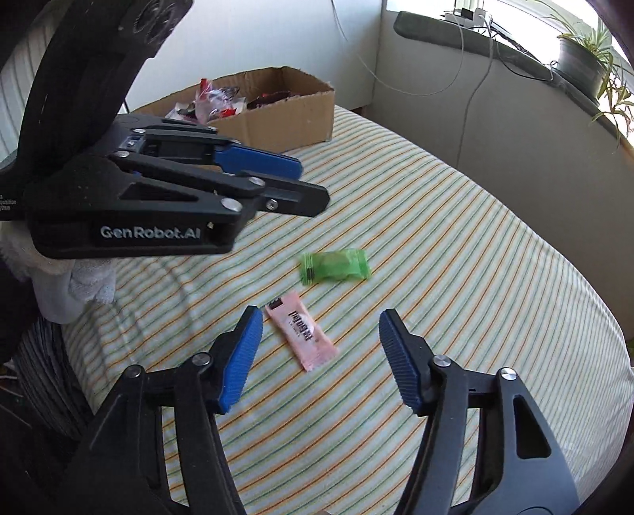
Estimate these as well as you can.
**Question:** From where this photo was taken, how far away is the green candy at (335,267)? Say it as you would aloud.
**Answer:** Seventeen centimetres

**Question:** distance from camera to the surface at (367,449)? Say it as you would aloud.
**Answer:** Ten centimetres

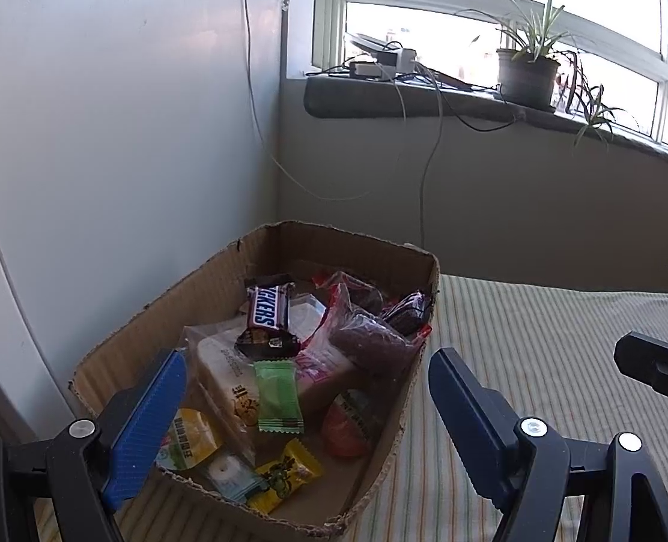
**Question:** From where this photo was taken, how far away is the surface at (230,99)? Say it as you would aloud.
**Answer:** Forty-two centimetres

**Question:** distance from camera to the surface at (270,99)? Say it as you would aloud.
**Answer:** Fifty-nine centimetres

